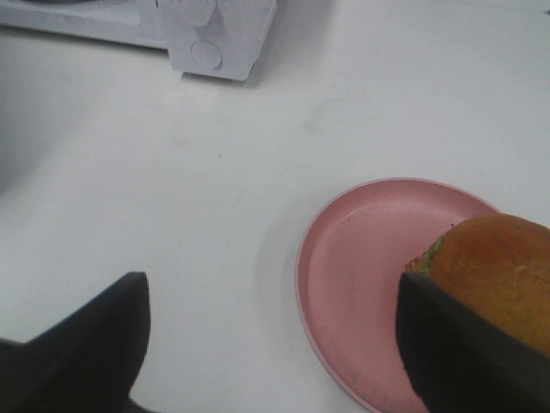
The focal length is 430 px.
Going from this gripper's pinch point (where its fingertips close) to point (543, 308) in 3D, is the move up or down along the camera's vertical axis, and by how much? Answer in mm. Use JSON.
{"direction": "down", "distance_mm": 35}

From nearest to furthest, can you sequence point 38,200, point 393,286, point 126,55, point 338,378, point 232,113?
1. point 338,378
2. point 393,286
3. point 38,200
4. point 232,113
5. point 126,55

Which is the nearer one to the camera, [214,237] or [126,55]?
[214,237]

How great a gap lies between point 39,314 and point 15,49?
1.228 feet

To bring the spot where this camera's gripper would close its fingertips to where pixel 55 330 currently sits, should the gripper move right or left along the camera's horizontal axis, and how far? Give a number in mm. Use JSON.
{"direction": "left", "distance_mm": 42}

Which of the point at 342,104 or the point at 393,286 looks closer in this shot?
the point at 393,286

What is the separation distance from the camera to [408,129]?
479 mm

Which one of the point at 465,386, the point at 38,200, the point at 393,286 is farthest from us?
the point at 38,200

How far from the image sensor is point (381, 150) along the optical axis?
1.512 feet

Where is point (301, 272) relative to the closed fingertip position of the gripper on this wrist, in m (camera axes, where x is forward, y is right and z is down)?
(0.234, 0.021, 0.036)

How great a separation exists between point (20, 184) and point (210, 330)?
0.822 feet

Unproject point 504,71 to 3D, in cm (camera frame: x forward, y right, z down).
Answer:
(53.8, 28.4, -14.7)

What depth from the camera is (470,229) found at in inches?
11.42

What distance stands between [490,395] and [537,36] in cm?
64.1

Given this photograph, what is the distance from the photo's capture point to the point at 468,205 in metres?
0.394

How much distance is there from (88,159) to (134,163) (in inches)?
1.90

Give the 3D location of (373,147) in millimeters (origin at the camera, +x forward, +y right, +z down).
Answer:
(462, 106, -46)

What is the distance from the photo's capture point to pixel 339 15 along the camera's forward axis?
0.608m

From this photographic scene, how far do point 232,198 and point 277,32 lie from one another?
0.278 metres

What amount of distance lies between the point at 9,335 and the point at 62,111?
0.254 meters

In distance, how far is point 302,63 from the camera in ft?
1.792

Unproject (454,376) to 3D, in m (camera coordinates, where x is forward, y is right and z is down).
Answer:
(0.091, 0.037, 0.039)

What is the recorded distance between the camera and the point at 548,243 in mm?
265

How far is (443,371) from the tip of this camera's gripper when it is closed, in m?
0.045

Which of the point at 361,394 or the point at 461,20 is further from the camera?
the point at 461,20

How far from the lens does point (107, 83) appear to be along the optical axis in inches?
20.50

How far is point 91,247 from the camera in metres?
0.391
